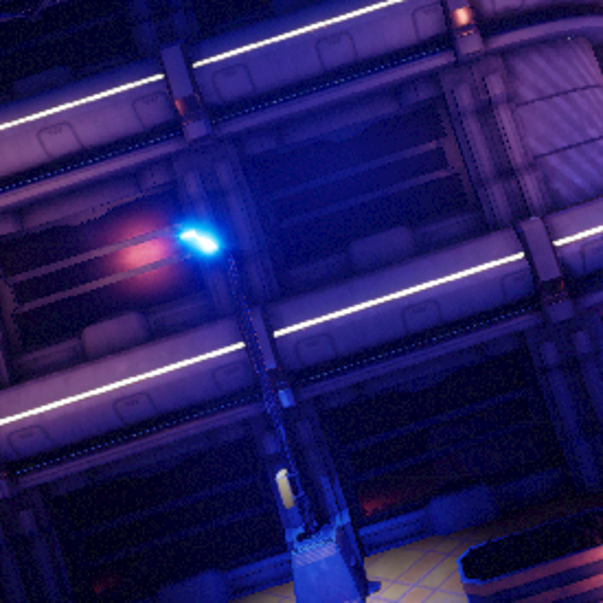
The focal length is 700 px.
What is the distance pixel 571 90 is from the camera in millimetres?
12307

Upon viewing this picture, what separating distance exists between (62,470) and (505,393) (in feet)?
25.2

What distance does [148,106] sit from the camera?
38.4 feet

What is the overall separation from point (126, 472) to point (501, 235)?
7.86 metres

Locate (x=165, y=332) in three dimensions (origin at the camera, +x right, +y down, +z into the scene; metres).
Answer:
(-2.38, 0.45, 13.08)

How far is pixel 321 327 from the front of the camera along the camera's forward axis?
11.7 m

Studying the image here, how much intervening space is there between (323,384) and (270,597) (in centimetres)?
373

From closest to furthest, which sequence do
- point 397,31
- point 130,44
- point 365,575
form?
1. point 397,31
2. point 365,575
3. point 130,44

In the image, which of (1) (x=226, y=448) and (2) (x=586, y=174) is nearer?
(2) (x=586, y=174)

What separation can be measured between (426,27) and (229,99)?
3598mm

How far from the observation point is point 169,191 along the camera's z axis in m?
13.1

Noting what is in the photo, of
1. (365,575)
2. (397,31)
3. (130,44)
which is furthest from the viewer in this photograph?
(130,44)

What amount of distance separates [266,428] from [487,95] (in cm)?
701

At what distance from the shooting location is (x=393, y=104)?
12.3 m

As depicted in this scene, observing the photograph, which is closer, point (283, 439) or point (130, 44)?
point (283, 439)

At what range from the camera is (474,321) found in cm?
1190

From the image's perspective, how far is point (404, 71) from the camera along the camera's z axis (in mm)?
11460

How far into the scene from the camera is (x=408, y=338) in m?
12.1

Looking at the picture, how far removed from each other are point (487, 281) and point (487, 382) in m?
2.30

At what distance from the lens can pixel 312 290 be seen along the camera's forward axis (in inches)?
474

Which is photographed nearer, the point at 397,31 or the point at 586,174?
the point at 397,31

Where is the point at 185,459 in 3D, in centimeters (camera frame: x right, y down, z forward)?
(-201, 269, 1346)

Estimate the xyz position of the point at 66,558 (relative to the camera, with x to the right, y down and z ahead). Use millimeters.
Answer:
(-4042, 4342, 13716)
